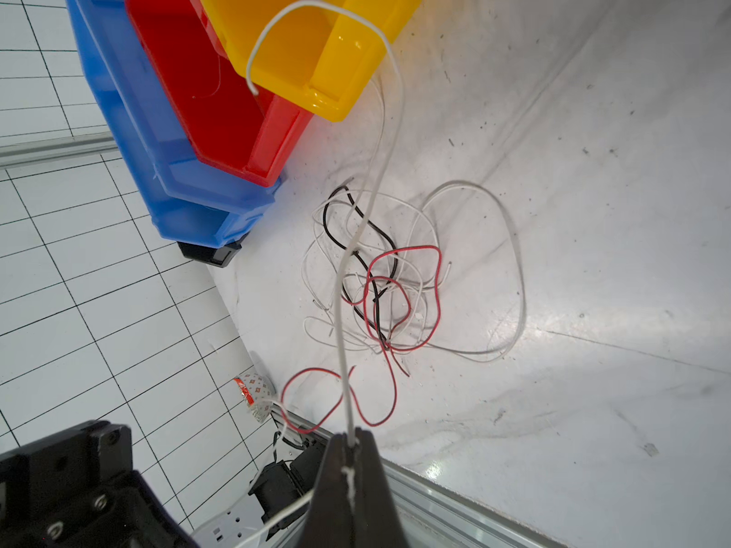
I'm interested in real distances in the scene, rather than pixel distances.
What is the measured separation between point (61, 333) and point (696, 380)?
923mm

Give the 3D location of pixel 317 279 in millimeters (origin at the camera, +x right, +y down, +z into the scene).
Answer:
(-58, 6, 360)

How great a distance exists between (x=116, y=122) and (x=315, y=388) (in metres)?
0.435

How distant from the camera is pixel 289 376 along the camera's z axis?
570 mm

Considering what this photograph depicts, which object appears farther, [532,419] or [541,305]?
[532,419]

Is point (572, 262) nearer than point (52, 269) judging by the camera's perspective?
Yes

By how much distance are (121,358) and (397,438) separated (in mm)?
661

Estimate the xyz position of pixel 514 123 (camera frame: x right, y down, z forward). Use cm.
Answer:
(7.4, -7.0, 15.7)

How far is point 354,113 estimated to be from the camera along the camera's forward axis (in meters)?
0.227

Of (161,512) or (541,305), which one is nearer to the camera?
(161,512)

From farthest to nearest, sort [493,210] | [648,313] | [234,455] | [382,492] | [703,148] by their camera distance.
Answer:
[234,455], [493,210], [648,313], [703,148], [382,492]

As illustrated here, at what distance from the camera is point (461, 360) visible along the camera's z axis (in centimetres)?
24.2

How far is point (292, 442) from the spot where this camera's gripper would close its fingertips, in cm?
64.8

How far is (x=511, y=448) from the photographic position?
0.788 feet

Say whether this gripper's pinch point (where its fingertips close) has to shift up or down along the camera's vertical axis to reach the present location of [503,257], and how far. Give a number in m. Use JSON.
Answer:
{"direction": "up", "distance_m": 0.060}

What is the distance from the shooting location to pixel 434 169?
197mm

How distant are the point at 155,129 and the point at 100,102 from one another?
185mm

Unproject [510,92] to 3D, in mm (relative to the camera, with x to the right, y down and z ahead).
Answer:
(70, -82, 153)

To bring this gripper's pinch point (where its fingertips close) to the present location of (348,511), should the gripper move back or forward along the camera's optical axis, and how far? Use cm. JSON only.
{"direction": "back", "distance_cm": 3.0}

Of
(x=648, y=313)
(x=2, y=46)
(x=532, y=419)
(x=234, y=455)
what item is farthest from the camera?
(x=234, y=455)

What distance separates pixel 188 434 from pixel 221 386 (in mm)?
119

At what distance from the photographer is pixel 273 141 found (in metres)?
0.248

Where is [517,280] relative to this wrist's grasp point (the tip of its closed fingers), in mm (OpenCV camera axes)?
(94, -47, 91)

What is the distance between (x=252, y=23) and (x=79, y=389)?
2.567ft

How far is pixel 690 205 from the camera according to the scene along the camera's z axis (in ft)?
0.412

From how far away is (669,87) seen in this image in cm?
11.8

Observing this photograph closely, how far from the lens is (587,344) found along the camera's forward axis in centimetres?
17.2
